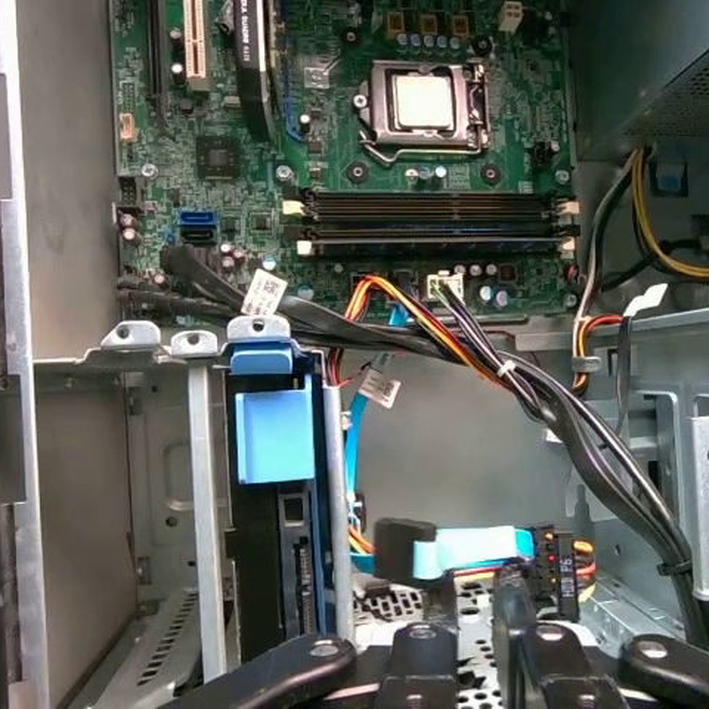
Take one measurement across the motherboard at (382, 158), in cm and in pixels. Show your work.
Physical span ≈ 24.3 cm
Edges: (118, 158), (570, 158)
Span in pixels = 570 − 118 = 452 px
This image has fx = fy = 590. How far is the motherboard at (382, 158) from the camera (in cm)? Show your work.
Distance from the camera = focal length × physical span / span in pixels = 590 × 24.3 / 452 = 31.7 cm
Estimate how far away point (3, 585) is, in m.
0.141
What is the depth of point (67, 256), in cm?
22.9
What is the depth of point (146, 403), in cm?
30.3
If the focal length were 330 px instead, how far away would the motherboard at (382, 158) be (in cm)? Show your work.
Distance from the camera = focal length × physical span / span in pixels = 330 × 24.3 / 452 = 17.7 cm
